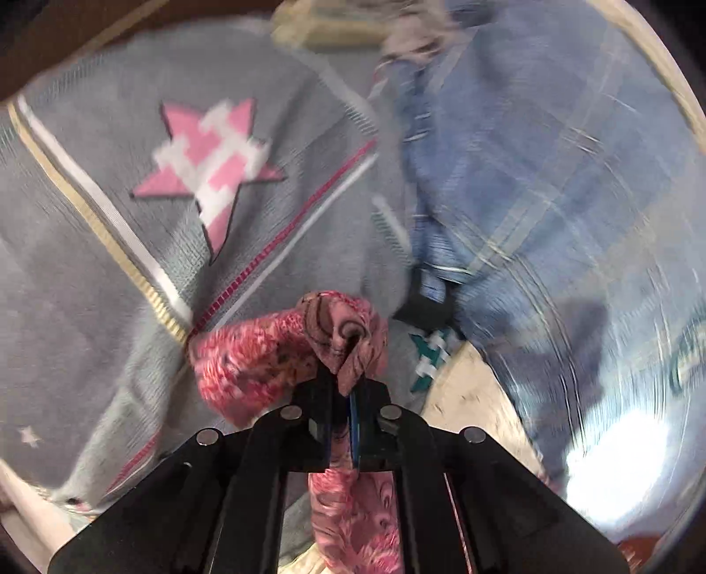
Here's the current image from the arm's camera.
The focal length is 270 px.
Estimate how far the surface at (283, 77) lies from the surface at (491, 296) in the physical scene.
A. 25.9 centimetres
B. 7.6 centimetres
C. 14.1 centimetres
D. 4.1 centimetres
A
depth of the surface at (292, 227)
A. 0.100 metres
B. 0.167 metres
B
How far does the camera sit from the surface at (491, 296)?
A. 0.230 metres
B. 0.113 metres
A
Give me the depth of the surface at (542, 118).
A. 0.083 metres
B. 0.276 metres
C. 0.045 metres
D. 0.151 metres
D
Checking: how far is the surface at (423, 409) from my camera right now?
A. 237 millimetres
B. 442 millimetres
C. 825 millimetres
A
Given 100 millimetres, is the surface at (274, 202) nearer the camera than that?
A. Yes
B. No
B
